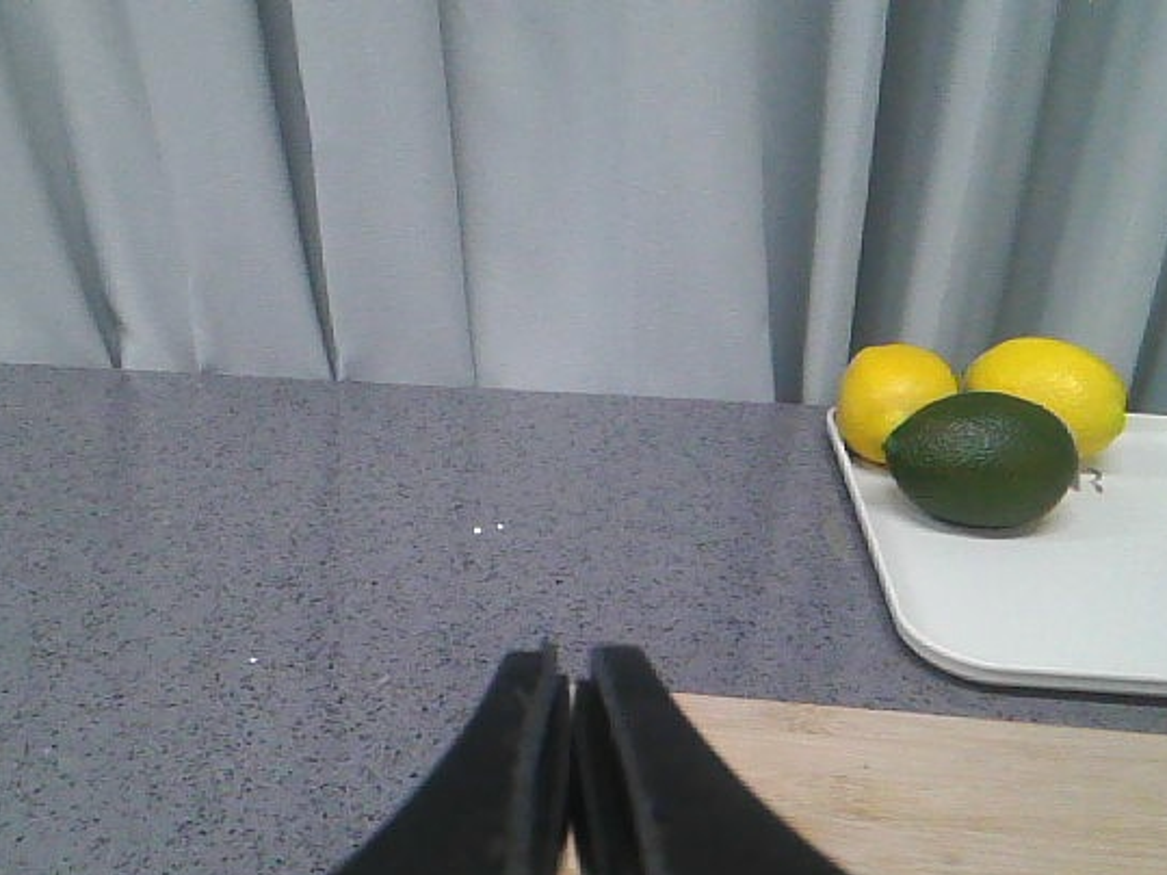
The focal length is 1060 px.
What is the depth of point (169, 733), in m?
0.381
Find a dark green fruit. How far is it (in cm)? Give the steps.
Location: (986, 460)
Endpoints: (980, 393), (980, 527)
Size in the image = 527 - 393 = 134 px
Actual size ≈ 6.4 cm
Distance from the camera = focal length · actual size / size in the image = 1060 · 6.4 / 134 = 50.6 cm
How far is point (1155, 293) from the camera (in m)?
0.658
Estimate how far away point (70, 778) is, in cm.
36.0
